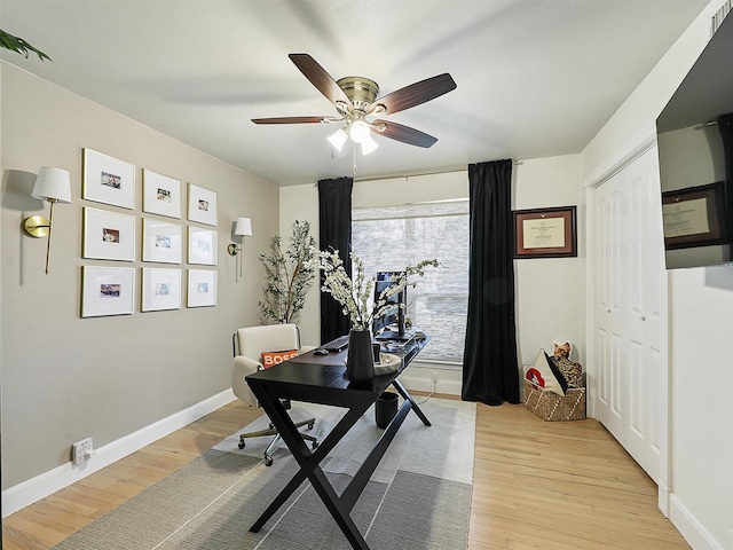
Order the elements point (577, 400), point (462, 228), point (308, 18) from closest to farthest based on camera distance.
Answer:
point (308, 18) → point (577, 400) → point (462, 228)

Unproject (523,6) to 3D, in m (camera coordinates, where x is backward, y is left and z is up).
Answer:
(-1.59, -0.71, 1.21)

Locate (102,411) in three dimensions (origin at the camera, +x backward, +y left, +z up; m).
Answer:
(-2.47, 1.84, -0.96)

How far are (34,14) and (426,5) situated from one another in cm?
180

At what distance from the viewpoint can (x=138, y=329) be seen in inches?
108

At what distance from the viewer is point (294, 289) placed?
14.5 ft

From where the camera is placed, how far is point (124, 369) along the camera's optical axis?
2637 millimetres

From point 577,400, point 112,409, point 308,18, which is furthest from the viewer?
point 577,400

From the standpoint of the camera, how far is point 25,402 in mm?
2059

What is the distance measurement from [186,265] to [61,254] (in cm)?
100

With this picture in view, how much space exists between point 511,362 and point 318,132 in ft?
9.38

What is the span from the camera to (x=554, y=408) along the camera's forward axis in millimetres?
3137

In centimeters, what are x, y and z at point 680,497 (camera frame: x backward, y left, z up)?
(-183, -162, -115)

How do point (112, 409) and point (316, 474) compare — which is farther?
point (112, 409)

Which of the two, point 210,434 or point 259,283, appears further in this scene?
point 259,283

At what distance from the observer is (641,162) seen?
2.31m

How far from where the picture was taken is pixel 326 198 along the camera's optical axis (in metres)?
4.30

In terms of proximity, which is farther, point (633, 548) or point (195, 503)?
point (195, 503)

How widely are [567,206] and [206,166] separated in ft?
11.8

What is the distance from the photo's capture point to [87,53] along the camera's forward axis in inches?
75.1

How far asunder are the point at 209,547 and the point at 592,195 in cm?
379

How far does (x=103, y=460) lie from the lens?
245cm

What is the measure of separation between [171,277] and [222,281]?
647 millimetres
